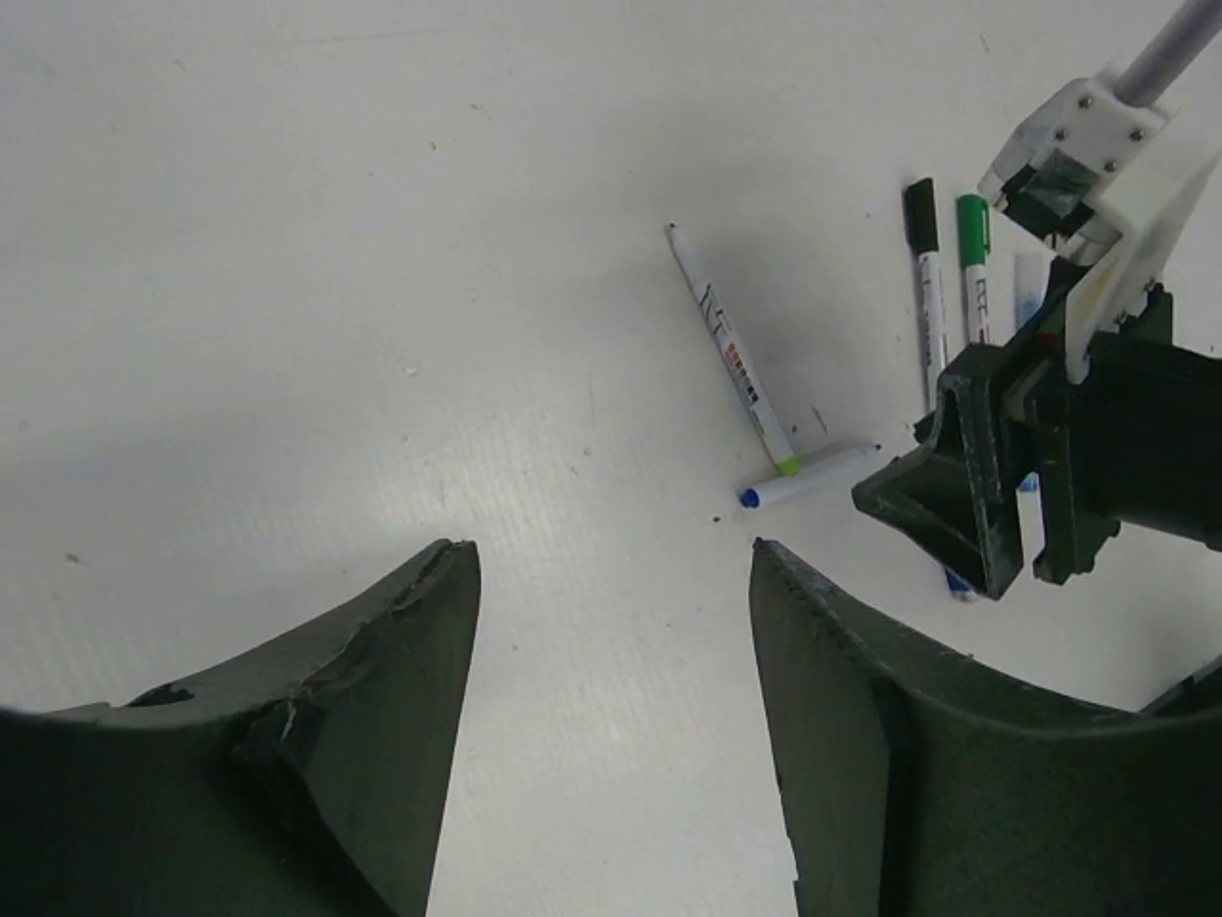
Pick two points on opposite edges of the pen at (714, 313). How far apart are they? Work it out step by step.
True size ≈ 13.2 cm
Edge pixels: (671, 224), (792, 475)
Apparent size = sqrt((792 - 671)^2 + (475 - 224)^2) = 279 px
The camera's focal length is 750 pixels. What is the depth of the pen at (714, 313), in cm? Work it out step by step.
Depth = focal length * true size / apparent size = 750 * 13.2 / 279 = 35.5 cm
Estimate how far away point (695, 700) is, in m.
0.342
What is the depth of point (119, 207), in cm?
27.1
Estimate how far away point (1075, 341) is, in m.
0.220
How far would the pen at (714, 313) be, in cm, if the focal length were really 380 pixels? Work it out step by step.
Depth = focal length * true size / apparent size = 380 * 13.2 / 279 = 18.0 cm
